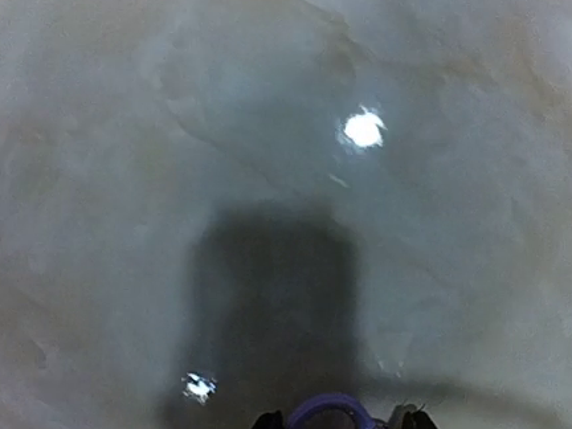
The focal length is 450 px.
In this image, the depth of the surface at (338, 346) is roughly 9.7 centimetres.
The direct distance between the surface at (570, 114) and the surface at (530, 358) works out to 6.1 centimetres.
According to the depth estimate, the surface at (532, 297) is 9.4 centimetres from the camera.
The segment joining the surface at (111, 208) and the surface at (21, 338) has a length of 4.5 centimetres.
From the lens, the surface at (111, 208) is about 10.1 centimetres away.
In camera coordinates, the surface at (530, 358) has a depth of 9.3 centimetres.
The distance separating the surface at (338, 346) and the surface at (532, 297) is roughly 4.7 centimetres.
